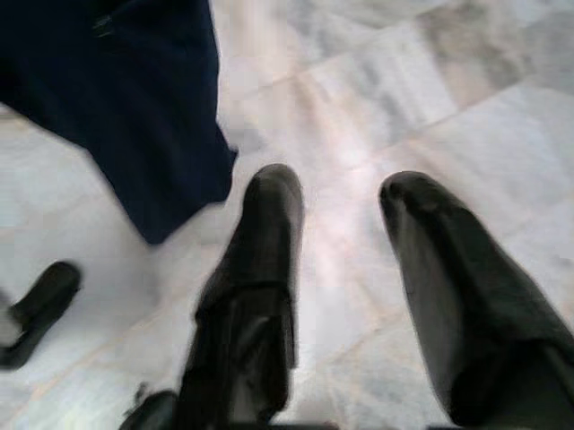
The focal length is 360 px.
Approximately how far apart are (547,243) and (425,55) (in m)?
0.546

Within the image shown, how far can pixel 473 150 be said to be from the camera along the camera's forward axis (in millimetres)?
868

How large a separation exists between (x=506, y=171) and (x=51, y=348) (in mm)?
1013

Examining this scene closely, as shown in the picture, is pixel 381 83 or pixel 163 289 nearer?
pixel 163 289

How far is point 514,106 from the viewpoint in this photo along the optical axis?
92.6cm

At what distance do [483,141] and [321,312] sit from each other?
582 millimetres

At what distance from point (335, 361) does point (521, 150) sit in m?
0.688

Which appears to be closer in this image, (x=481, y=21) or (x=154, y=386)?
(x=154, y=386)

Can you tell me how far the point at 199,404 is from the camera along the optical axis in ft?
0.270

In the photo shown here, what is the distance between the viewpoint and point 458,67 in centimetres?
93.8

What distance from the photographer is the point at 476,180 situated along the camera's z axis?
84.7 centimetres

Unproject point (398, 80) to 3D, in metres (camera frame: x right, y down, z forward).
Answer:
(0.270, -0.321, 0.896)

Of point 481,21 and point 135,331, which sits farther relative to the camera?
point 481,21

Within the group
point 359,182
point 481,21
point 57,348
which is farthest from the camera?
point 481,21

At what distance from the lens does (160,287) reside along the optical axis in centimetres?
65.1

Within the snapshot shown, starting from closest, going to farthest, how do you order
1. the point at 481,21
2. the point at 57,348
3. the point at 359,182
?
the point at 57,348 < the point at 359,182 < the point at 481,21

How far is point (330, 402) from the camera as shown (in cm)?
64.2

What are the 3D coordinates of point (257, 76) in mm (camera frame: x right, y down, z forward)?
(-75, -311, 844)

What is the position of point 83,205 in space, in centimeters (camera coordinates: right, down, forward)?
(-39.3, -0.7, 68.2)

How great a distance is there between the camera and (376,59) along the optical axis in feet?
2.975

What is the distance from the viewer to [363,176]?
801 millimetres

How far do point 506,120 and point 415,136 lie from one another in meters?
0.259

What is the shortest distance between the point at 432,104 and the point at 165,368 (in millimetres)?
825
